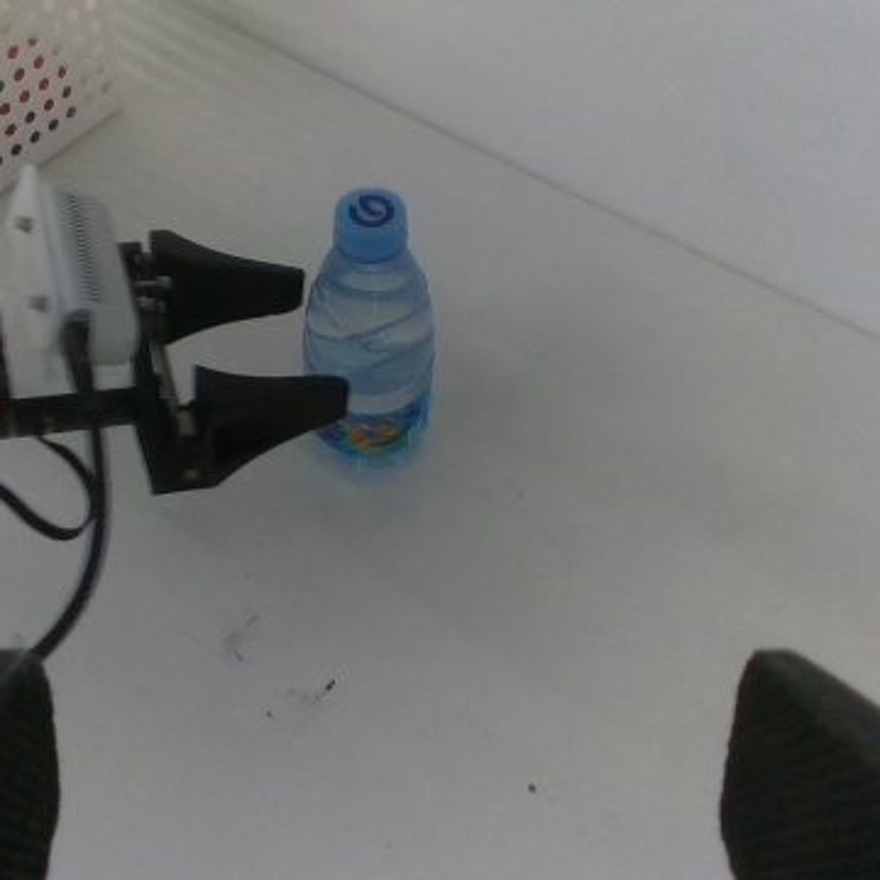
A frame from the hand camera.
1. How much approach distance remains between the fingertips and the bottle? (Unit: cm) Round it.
38 cm.
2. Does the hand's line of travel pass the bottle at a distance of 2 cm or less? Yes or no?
No.
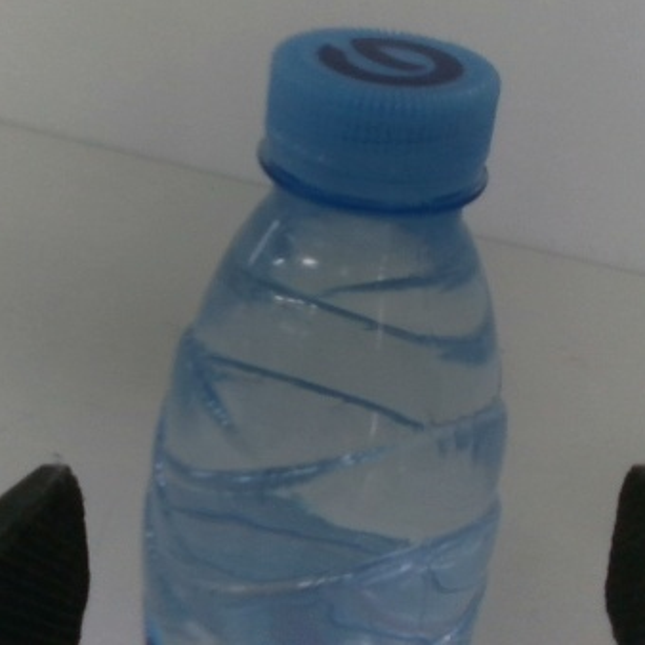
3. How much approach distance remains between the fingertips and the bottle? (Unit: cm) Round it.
20 cm.
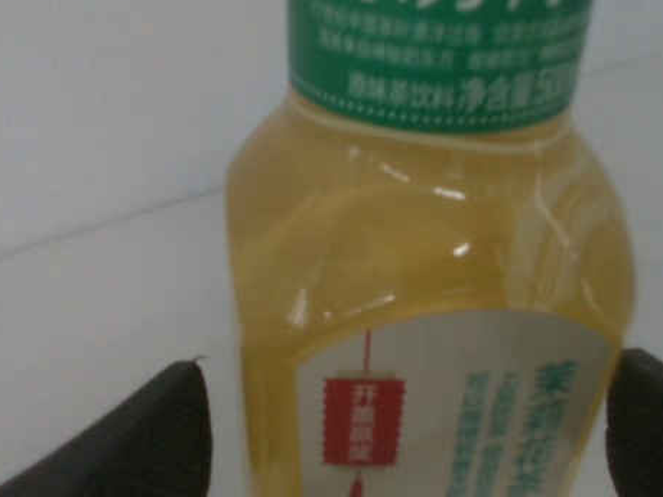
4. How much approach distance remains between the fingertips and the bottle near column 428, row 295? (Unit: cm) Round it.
15 cm.
